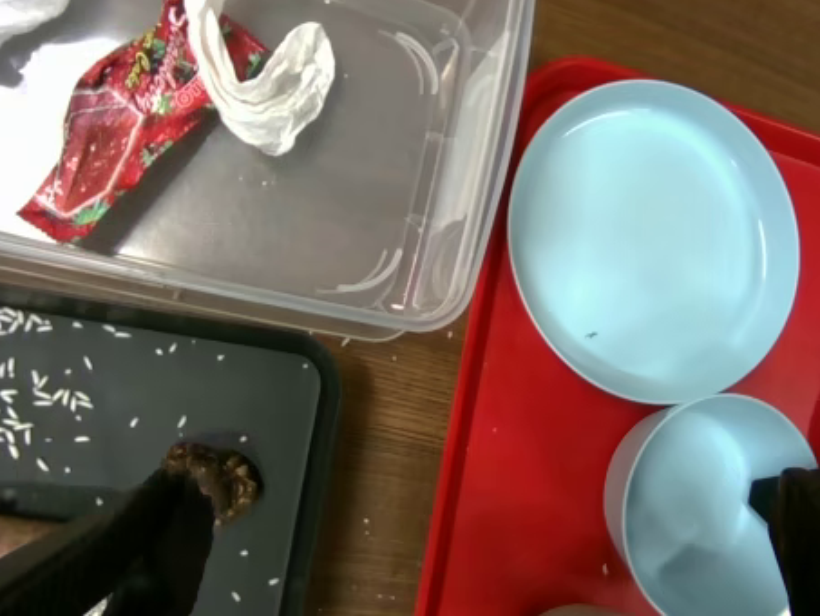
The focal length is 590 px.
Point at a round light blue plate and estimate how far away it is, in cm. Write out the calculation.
Position in the image: (654, 238)
Edges: (653, 82), (653, 403)
Span in the image = 403 - 82 = 321 px
Real span ≈ 18.6 cm
Depth = focal length × real span / span in the image = 590 × 18.6 / 321 = 34.2 cm
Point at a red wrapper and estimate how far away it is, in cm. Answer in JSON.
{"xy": [138, 105], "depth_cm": 26.9}
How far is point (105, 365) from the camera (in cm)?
27.0
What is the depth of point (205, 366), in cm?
28.1
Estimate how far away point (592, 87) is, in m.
0.349
